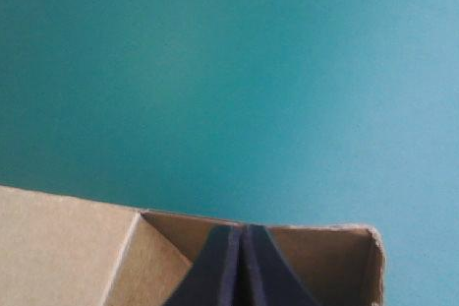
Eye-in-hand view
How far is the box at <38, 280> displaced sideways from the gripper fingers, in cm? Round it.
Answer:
left by 8cm
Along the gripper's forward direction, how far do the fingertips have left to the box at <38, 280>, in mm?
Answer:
61mm
